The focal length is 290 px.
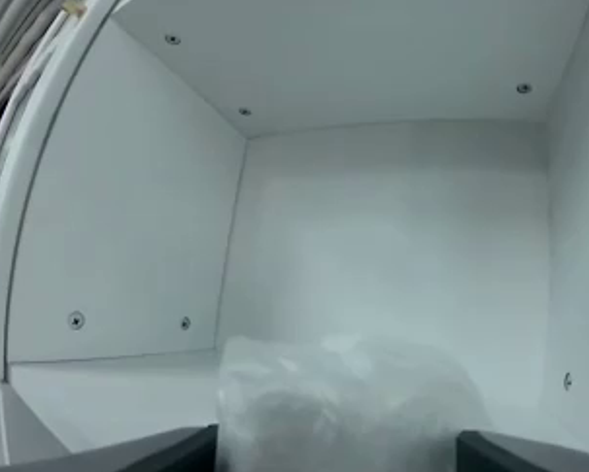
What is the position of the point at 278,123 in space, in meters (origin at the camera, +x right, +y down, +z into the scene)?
(-0.022, -0.149, 0.389)

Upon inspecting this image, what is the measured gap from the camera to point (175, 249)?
12.79 inches

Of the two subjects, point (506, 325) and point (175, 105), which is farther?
point (175, 105)

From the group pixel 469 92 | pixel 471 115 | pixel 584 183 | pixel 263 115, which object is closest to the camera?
pixel 584 183

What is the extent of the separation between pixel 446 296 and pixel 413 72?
0.22 meters

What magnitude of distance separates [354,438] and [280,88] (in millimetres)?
341

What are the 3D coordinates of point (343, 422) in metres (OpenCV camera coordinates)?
(0.012, 0.050, 0.069)

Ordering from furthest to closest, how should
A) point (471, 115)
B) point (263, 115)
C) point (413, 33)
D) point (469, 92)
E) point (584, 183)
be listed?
point (263, 115)
point (471, 115)
point (469, 92)
point (413, 33)
point (584, 183)

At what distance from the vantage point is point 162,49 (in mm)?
279

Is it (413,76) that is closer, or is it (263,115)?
(413,76)

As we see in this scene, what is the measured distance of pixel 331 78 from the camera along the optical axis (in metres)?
0.30

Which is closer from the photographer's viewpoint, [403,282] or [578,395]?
[578,395]

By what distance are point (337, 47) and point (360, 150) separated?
0.13 meters

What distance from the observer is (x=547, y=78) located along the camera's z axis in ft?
0.68

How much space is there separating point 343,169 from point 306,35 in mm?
154

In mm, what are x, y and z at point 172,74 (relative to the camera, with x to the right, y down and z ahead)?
(-137, -180, 310)

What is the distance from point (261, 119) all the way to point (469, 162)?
0.26 m

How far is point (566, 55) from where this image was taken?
17.4 cm

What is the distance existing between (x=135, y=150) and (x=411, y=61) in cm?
27.1

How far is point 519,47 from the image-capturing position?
0.626ft

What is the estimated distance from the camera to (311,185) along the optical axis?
367mm

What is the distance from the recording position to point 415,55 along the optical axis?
0.790 ft

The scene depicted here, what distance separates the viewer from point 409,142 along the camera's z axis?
1.066 ft
